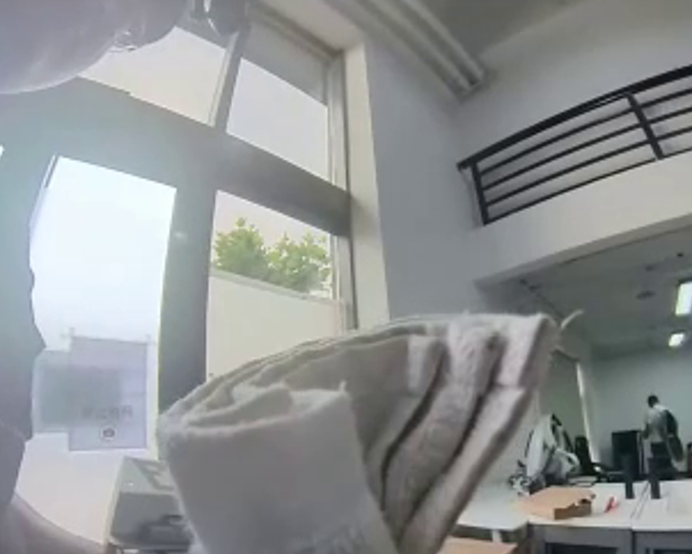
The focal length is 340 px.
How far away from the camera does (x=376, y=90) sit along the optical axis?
294.4cm

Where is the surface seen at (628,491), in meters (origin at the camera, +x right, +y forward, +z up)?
(1.241, 0.999, -0.839)

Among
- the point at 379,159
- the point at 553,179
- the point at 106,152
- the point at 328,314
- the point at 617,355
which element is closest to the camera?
the point at 106,152

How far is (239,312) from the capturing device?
5.755 feet

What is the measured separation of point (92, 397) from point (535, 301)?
438.4cm

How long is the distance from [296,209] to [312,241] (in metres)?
0.23

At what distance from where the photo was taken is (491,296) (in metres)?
3.10

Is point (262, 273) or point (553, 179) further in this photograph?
point (553, 179)

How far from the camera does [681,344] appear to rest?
428.6cm

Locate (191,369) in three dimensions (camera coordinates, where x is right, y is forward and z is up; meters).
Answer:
(-0.670, 1.388, -0.364)

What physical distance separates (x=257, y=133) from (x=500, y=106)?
2722mm

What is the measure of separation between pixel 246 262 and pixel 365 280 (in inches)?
28.49

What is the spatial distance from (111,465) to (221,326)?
0.80 metres

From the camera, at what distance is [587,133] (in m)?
2.75

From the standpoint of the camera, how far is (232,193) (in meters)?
1.98

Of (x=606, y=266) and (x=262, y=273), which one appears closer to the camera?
(x=262, y=273)

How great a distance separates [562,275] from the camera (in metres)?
3.47

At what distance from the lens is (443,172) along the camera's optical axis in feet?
10.68

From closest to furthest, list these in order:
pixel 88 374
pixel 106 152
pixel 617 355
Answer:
1. pixel 88 374
2. pixel 106 152
3. pixel 617 355

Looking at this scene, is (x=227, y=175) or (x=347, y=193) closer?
(x=227, y=175)

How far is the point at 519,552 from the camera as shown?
91.9cm

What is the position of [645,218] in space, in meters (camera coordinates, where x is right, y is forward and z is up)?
(2.075, 2.038, 0.568)

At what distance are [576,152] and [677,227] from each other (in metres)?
1.13
